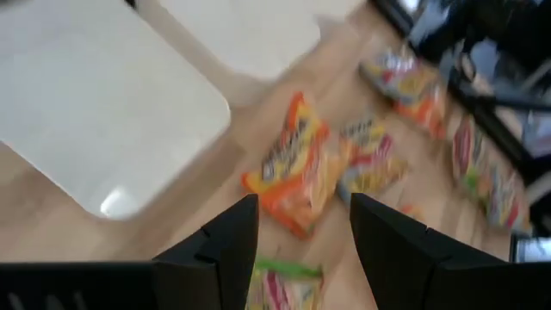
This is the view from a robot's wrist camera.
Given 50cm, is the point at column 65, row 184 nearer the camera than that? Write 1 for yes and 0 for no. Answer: 1
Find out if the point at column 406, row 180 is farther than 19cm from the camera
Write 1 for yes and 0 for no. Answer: 1
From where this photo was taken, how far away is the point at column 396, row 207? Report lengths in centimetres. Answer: Approx. 43.2cm
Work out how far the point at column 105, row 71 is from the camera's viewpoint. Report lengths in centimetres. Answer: Approx. 26.9cm
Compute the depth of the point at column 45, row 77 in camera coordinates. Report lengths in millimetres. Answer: Approx. 250mm
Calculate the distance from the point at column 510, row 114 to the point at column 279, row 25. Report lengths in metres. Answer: Approx. 0.735m
